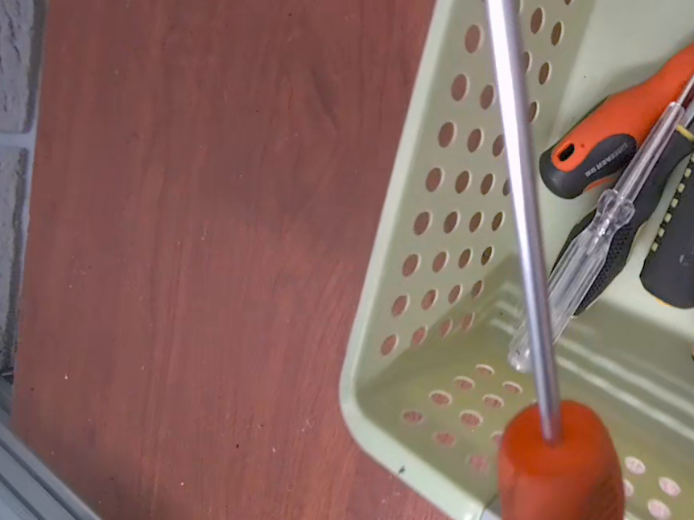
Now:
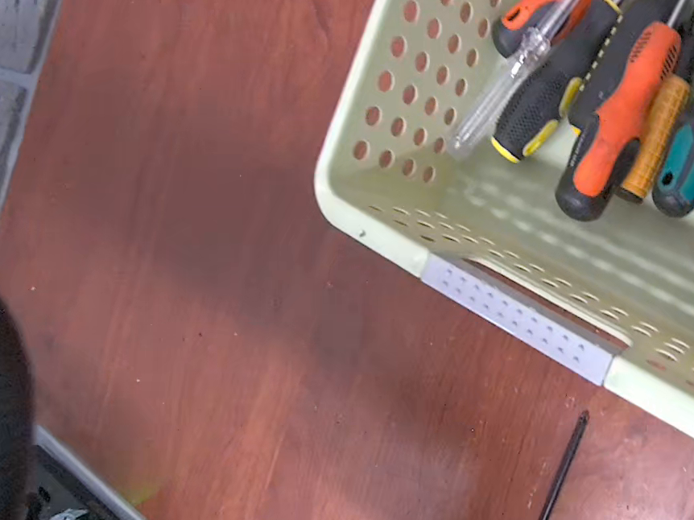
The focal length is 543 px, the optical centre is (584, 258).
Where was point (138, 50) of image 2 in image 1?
[130, 128]
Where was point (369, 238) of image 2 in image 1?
[410, 476]
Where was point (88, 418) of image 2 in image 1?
[140, 515]
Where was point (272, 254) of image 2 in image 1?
[302, 372]
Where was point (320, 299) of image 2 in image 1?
hidden
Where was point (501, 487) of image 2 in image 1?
out of view
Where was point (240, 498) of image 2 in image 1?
out of view
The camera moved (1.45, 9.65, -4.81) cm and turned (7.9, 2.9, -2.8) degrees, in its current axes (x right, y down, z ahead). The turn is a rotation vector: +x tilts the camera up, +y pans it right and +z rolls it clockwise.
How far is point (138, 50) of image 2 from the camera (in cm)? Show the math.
In image 1: (130, 128)
Lens distortion: small, but non-square pixels can throw off triangulation
Estimated depth ≈ 39.6 cm
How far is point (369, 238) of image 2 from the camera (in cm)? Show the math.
In image 1: (410, 476)
Lens distortion: small, but non-square pixels can throw off triangulation
Estimated depth ≈ 21.4 cm
